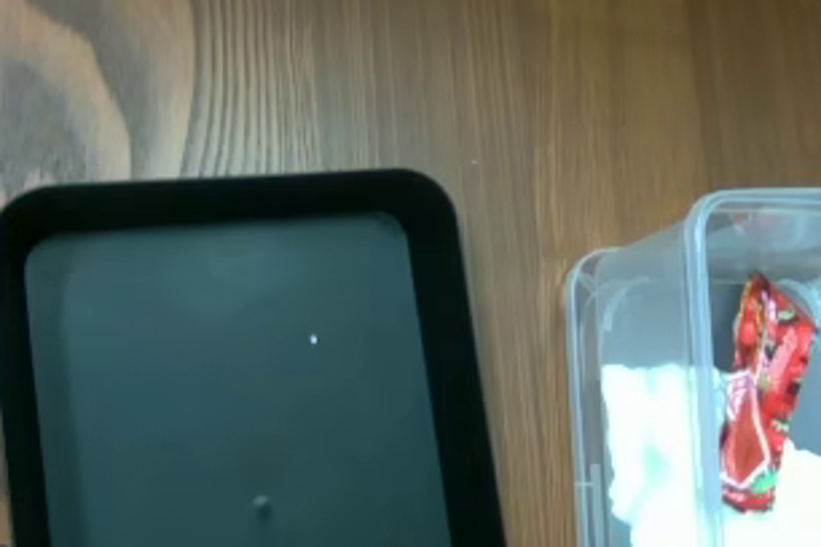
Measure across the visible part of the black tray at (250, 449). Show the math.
Actual size ≈ 19.9 cm
Edges: (11, 504), (488, 454)
Apparent size = √((488 − 11)² + (504 − 454)²) = 480 px
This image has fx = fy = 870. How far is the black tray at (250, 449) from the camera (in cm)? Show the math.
Depth = focal length × actual size ÷ apparent size = 870 × 19.9 ÷ 480 = 36.1 cm
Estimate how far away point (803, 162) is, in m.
0.518
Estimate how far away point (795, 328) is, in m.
0.482
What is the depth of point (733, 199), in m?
0.368
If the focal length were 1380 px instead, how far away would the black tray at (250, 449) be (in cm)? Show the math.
Depth = focal length × actual size ÷ apparent size = 1380 × 19.9 ÷ 480 = 57.2 cm
